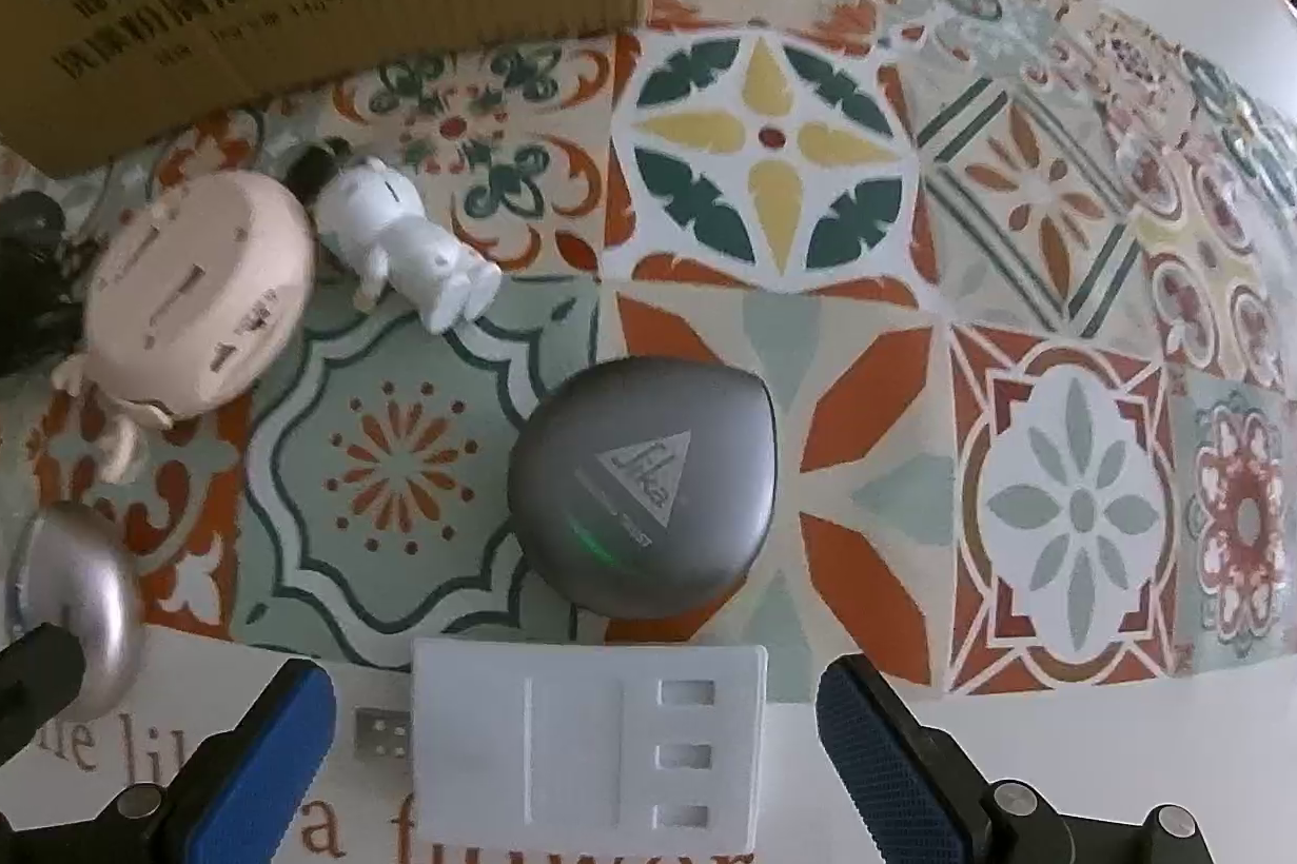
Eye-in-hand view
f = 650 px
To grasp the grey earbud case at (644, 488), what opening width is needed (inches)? 2.1 inches or so.
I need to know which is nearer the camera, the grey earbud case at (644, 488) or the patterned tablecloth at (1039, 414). Looks like the grey earbud case.
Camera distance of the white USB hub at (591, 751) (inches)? The depth is 5.0 inches.
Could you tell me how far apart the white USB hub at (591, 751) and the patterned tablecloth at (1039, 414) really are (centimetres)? approx 14.5 centimetres
